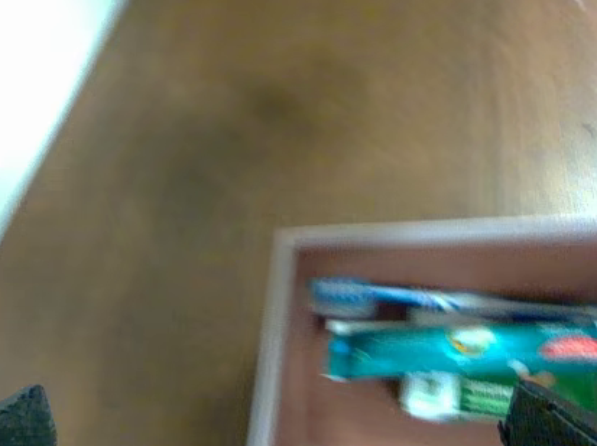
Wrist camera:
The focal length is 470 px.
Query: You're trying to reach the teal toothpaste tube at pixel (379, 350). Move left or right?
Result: Right.
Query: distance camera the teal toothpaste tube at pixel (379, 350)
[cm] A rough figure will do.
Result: About 24 cm.
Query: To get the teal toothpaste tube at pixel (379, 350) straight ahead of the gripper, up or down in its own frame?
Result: Down.
